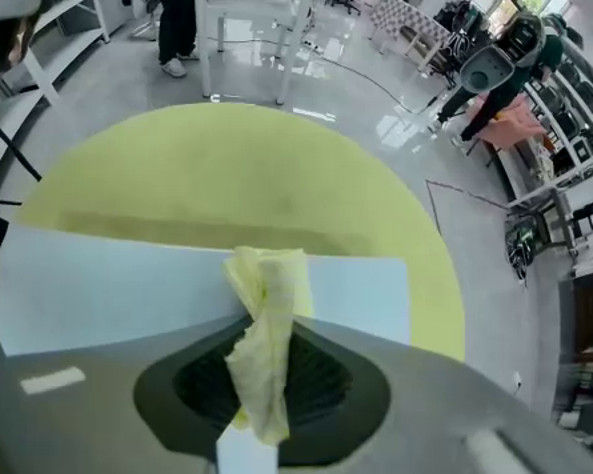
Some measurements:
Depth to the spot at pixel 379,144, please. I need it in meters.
around 1.350 m
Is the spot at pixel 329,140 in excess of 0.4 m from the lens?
no
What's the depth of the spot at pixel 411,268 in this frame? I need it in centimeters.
around 23.1 cm
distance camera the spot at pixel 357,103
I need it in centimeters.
around 143.2 cm
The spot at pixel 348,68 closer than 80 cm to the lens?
no
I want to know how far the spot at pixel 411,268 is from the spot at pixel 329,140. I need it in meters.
around 0.188 m
